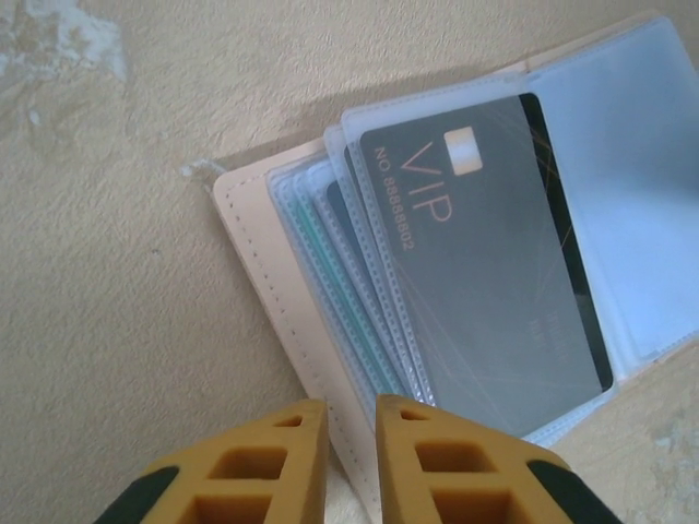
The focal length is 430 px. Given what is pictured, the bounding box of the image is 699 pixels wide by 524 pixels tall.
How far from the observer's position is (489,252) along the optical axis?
110 millimetres

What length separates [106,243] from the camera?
96 mm

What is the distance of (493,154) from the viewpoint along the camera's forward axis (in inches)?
4.33

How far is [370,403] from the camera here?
0.11 meters

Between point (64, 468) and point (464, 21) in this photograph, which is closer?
point (64, 468)

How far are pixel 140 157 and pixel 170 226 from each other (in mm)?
18

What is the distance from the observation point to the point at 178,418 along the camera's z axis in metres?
0.10

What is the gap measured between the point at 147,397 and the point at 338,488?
0.05 metres

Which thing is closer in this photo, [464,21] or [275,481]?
[275,481]

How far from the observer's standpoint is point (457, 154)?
10.8 centimetres

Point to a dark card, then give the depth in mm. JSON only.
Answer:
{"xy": [481, 263], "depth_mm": 110}

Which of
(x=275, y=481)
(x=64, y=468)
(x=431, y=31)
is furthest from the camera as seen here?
(x=431, y=31)

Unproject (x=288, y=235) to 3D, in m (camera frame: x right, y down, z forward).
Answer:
(-0.014, -0.006, 0.103)

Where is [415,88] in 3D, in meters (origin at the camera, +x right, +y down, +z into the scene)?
(0.020, -0.048, 0.120)

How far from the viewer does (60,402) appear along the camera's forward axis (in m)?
0.09

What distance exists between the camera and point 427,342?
108 mm

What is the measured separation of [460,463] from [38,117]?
4.43 inches

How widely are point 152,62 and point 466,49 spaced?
0.09 m
